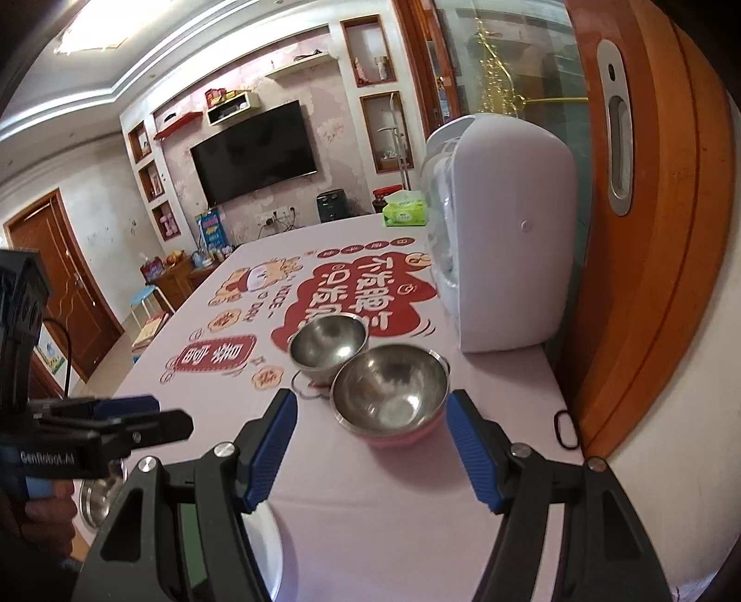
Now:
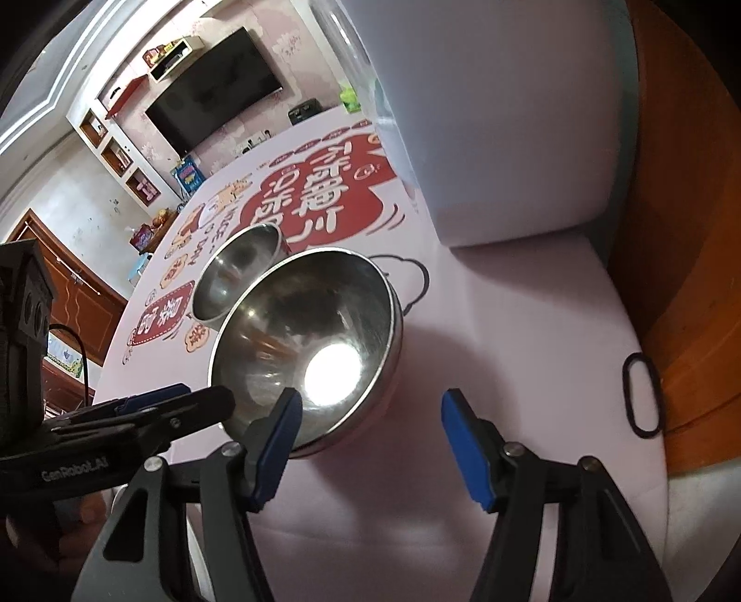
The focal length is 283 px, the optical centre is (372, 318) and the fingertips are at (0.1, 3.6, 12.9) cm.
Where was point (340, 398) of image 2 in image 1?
[405, 423]
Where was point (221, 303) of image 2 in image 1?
[310, 359]
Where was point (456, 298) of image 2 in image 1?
[466, 380]
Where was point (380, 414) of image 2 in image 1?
[426, 432]
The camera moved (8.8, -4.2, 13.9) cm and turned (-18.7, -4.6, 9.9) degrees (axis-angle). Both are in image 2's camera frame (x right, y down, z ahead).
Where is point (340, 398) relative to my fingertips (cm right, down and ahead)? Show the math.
In image 1: (405, 423)
Lens distortion: small
Without the rotation = (405, 423) rotated by (18.7, 4.6, -9.9) degrees = (435, 319)
Disparity in x = 435 − 340 = 95 px
Pixels from centre = 435 − 372 = 63 px
Depth = (focal length × move right − pixels from centre × move ahead) ÷ disparity = (283 × 8.8 − 63 × 13.9) ÷ 95 = (2490.4 − 875.7) ÷ 95 = 1614.7 ÷ 95 = 17.0 cm
Right of the camera ≈ -2.0 cm
Down from the camera ≈ 4.9 cm
From the fingertips = (right, down, depth) − fingertips = (-2.0, 4.9, 17.0) − (0.1, 3.6, 12.9) = (-2.1, 1.3, 4.1) cm
Would the fingertips close on that exact spot? no
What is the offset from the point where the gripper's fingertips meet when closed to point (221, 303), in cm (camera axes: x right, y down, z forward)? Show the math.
In image 1: (310, 359)
Lens distortion: too large to triangulate
Estimated depth ≈ 24.0 cm
Right of the camera ≈ -14.2 cm
Down from the camera ≈ -1.5 cm
From the fingertips = (right, down, depth) − fingertips = (-14.2, -1.5, 24.0) − (0.1, 3.6, 12.9) = (-14.3, -5.1, 11.1) cm
Would the fingertips close on that exact spot? no
